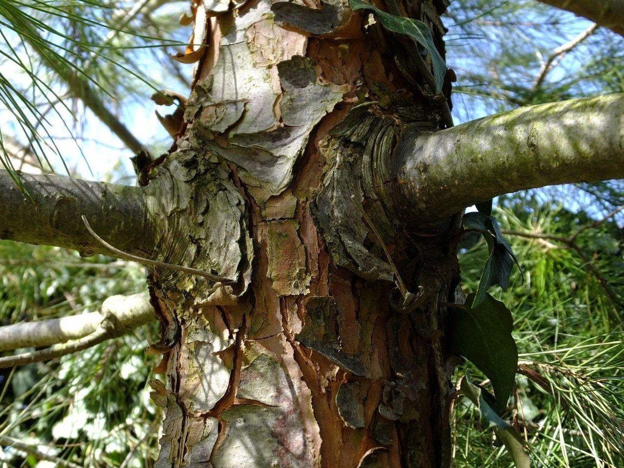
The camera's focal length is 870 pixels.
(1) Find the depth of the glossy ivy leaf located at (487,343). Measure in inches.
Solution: Approx. 23.7 in.
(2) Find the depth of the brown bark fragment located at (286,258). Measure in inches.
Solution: Approx. 22.0 in.
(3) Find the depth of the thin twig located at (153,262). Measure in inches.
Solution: Approx. 20.6 in.
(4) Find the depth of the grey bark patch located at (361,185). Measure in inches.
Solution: Approx. 22.3 in.
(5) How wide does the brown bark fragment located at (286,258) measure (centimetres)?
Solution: Approx. 2.4 cm.
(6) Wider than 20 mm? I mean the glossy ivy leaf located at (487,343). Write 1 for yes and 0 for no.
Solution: 1
